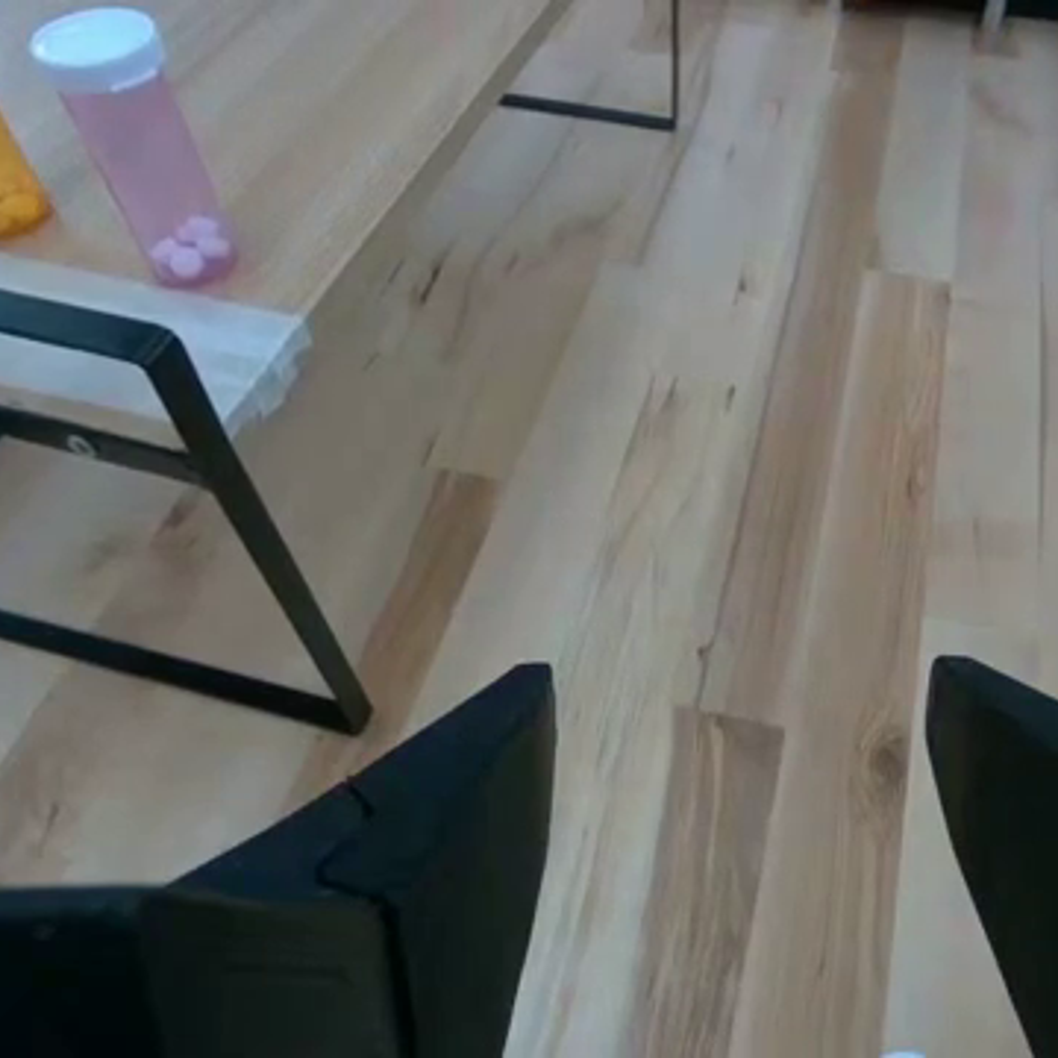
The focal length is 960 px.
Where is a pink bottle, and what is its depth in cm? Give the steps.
Pixel: (133, 139)
Edge pixels: (98, 169), (183, 121)
Span in pixels = √((183 - 98)² + (169 - 121)²) = 98 px
Actual span ≈ 2.3 cm
Depth = focal length · actual span / span in pixels = 960 · 2.3 / 98 = 22.5 cm
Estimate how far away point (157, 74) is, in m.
0.22
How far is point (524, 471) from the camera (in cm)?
40.7
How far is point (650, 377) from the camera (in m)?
0.44
